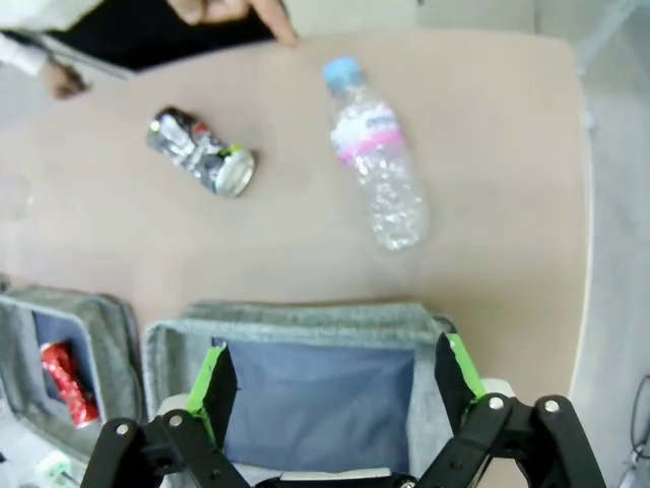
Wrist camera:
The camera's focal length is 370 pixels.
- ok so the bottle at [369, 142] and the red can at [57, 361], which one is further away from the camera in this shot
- Looks like the red can.
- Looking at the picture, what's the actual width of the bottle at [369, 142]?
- Somewhere near 5.2 centimetres.
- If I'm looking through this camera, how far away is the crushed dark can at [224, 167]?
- About 31.2 centimetres.
